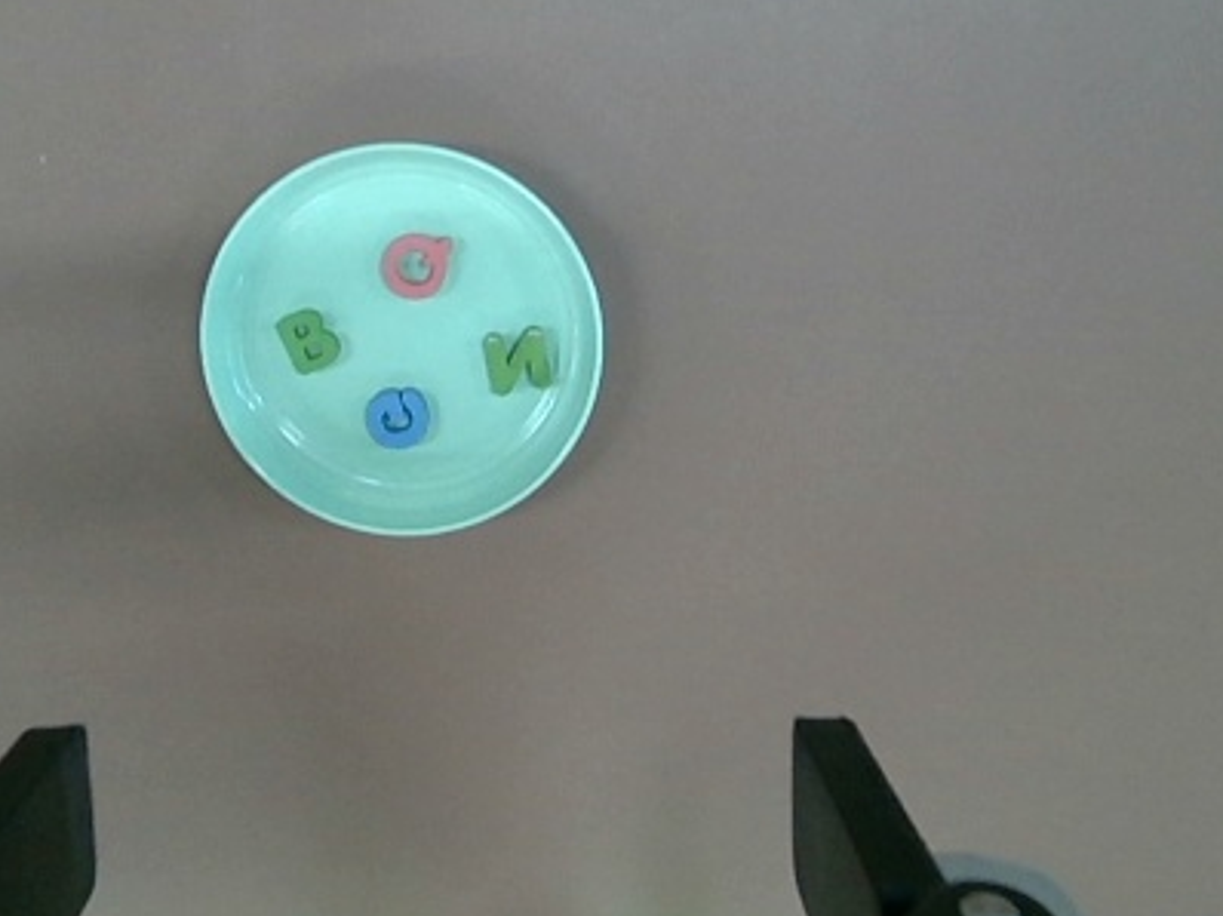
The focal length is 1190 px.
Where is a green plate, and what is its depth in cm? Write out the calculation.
Position in the image: (401, 321)
Endpoints: (201, 339), (600, 339)
Size in pixels = 600 - 201 = 399 px
Real size ≈ 19.8 cm
Distance from the camera = focal length * real size / size in pixels = 1190 * 19.8 / 399 = 59.1 cm
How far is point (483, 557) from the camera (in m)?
0.63
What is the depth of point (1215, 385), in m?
0.61
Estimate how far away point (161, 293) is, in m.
0.61
